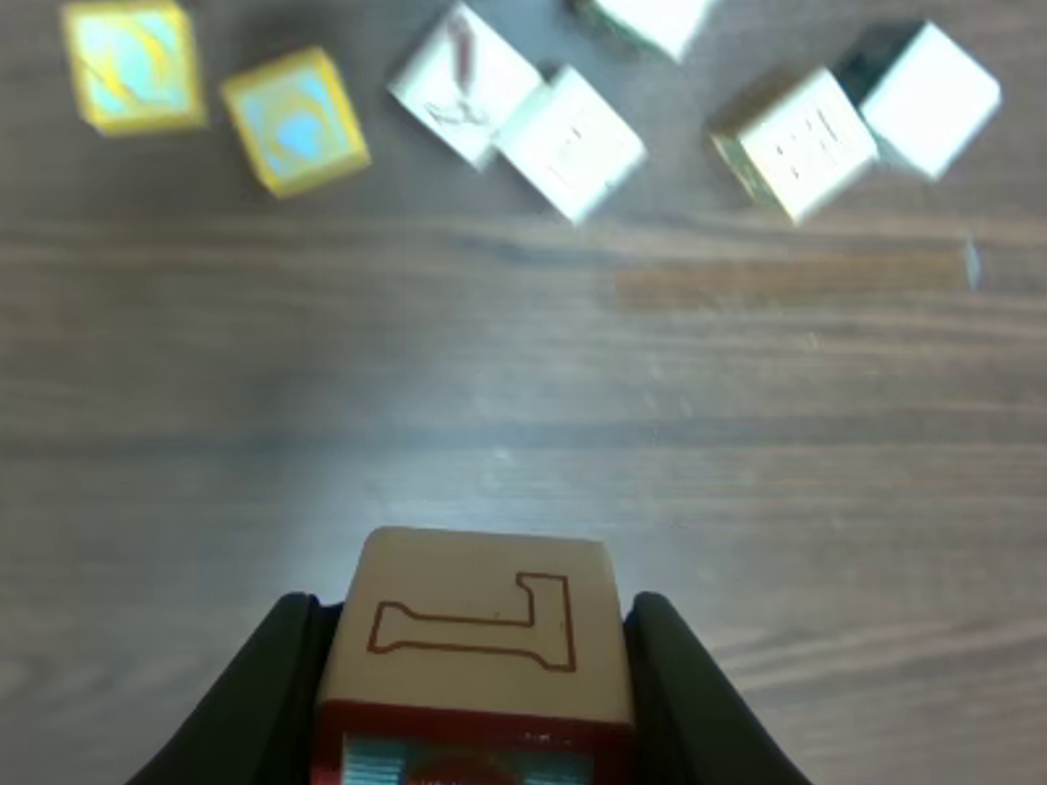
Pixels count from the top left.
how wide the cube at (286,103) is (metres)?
0.031 m
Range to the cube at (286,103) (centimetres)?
22.5 cm
